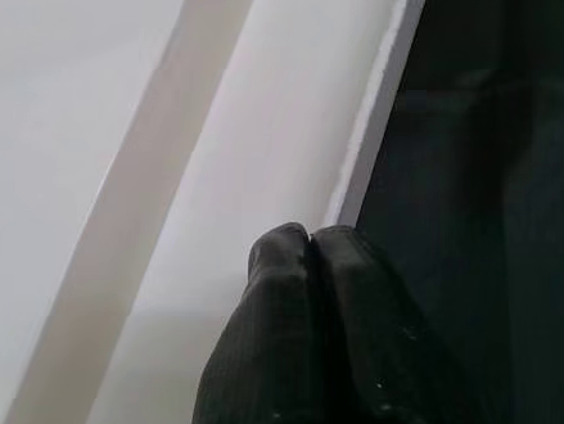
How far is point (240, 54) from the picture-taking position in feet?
0.560

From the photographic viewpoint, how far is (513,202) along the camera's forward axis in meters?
0.154

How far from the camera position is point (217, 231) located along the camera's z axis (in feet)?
0.490

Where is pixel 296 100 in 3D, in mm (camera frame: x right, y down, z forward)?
(4, -33, 155)

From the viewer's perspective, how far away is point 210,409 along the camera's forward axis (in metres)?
0.061

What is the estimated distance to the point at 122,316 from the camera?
143mm

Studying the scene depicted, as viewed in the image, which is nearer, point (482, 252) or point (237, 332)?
point (237, 332)

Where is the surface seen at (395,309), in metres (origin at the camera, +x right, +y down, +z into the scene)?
(0.014, 0.012, 0.066)

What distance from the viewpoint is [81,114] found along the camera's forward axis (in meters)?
0.199

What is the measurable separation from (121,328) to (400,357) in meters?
0.102

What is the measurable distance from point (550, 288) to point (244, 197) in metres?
0.087

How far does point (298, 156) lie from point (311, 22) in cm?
4.6

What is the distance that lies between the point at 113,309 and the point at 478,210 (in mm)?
108

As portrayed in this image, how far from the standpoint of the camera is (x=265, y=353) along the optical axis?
0.197ft

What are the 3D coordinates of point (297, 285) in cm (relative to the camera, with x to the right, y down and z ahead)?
(0.2, 1.0, 7.0)

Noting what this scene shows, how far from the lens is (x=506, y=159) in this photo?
15.8 cm

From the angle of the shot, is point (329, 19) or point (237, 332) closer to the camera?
point (237, 332)

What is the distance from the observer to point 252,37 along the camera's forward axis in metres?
0.171
